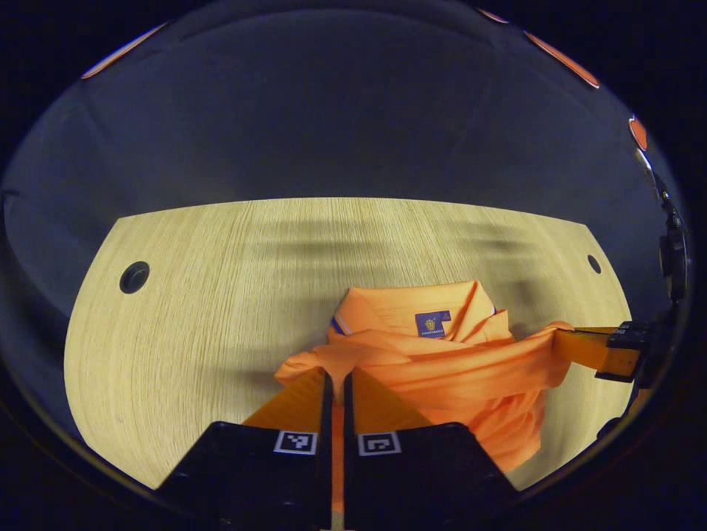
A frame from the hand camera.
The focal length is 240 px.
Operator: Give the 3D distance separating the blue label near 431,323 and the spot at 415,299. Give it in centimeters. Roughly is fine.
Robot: Around 3cm
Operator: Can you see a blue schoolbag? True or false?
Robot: False
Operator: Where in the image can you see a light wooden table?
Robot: 212,295
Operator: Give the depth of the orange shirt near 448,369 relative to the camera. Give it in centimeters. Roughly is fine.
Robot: Around 17cm
